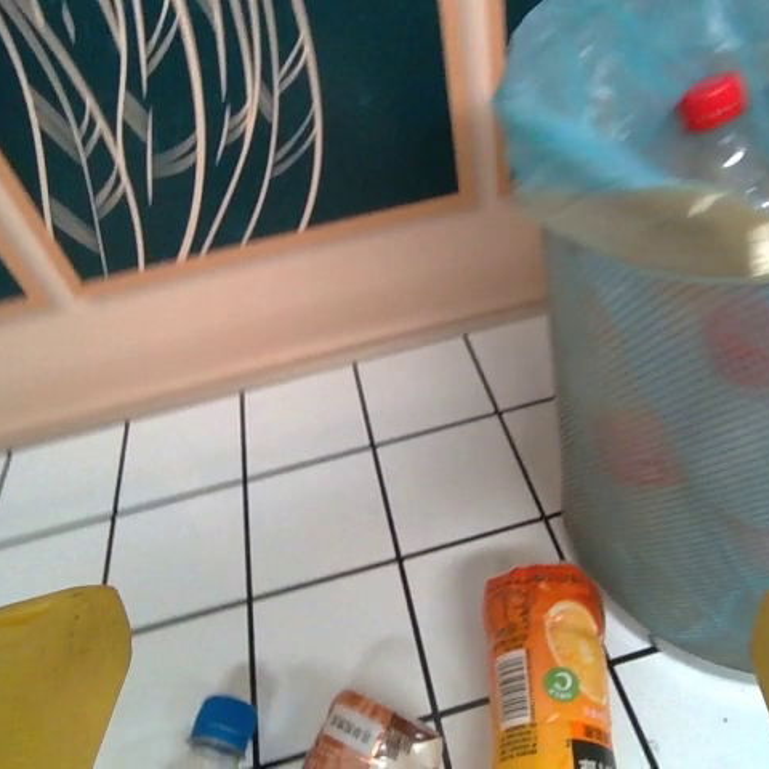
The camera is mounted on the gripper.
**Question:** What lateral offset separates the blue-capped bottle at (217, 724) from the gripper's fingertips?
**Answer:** 109 mm to the left

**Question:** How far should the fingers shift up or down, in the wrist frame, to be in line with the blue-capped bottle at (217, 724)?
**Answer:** 221 mm down

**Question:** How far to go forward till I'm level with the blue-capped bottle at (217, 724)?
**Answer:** Approximately 139 mm

